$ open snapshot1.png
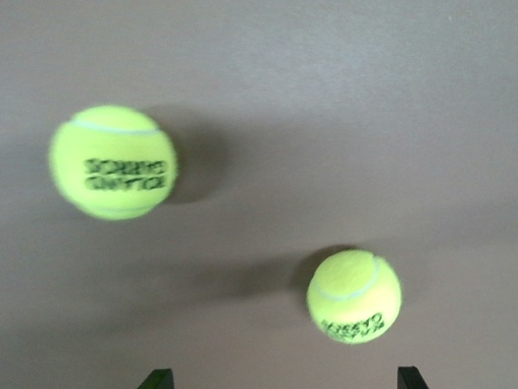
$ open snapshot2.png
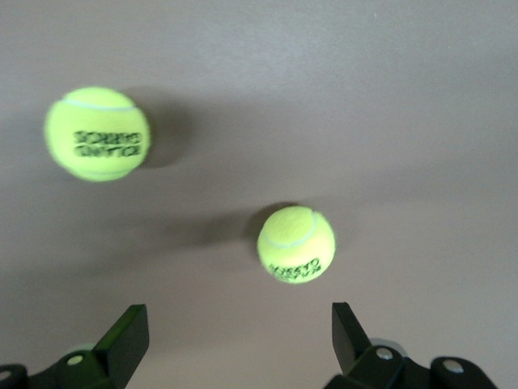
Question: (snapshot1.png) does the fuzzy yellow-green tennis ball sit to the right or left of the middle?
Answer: left

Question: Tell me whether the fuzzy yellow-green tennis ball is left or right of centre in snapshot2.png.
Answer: left

